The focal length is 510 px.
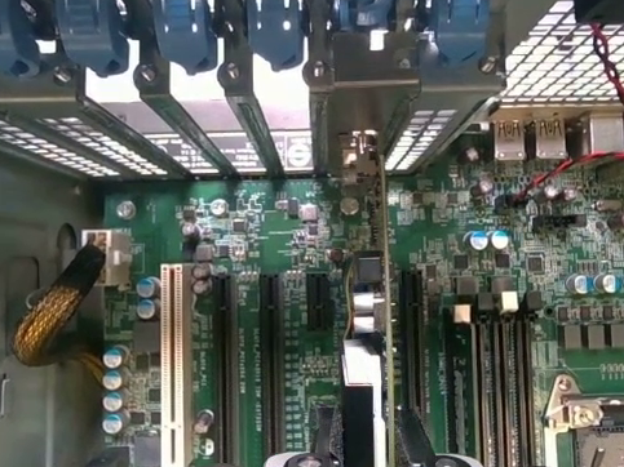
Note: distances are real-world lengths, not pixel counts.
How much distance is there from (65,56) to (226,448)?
6.67 inches

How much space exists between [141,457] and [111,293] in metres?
0.07

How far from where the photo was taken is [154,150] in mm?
179

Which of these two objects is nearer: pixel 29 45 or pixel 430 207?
pixel 29 45

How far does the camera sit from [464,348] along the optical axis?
8.74 inches

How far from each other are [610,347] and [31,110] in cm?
23.7

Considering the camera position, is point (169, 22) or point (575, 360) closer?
point (169, 22)

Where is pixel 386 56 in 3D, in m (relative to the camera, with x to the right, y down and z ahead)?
(0.018, -0.042, 0.120)

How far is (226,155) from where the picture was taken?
18.8 centimetres

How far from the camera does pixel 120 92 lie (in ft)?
0.42

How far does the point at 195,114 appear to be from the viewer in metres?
0.14

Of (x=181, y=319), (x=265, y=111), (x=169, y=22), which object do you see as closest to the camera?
(x=169, y=22)

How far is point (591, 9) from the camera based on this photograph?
3.88 inches

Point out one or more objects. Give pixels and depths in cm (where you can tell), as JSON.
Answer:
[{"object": "gpu", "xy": [366, 355]}, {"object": "motherboard", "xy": [275, 239], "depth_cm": 22.8}]

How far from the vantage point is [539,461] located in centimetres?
21.8

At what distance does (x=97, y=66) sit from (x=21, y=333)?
0.09 metres

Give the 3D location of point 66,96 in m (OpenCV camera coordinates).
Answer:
(-0.059, -0.033, 0.123)

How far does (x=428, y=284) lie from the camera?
22.6 centimetres
